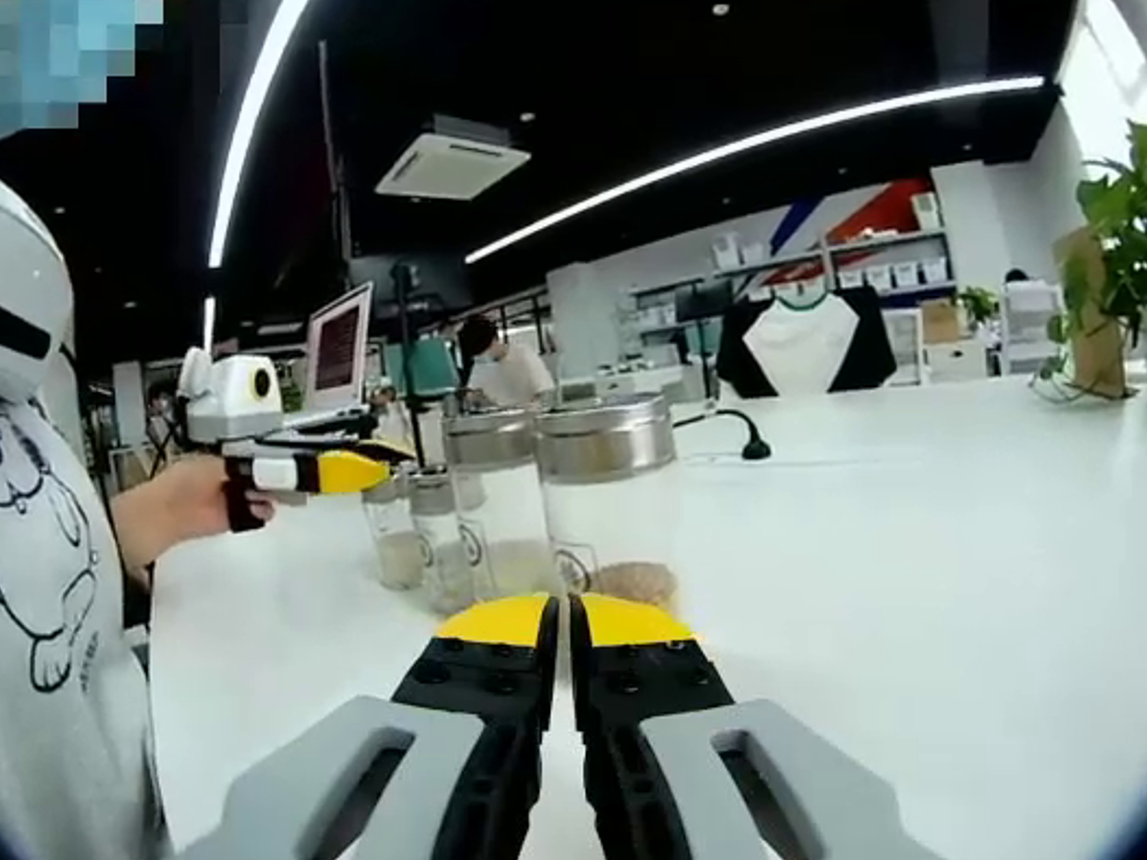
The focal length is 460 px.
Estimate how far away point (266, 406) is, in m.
0.315
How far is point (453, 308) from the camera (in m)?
2.238
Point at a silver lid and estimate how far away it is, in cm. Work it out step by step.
Position in the image: (595, 440)
Edge pixels: (535, 449), (671, 431)
Span in the image = sqrt((671 - 535)**2 + (449 - 431)**2) = 137 px
True span ~ 5.0 cm
Distance from the camera = focal length * true span / span in the image = 460 * 5.0 / 137 = 16.8 cm
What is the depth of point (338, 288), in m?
1.026
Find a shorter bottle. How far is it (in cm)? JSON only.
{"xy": [429, 486], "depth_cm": 24.7}
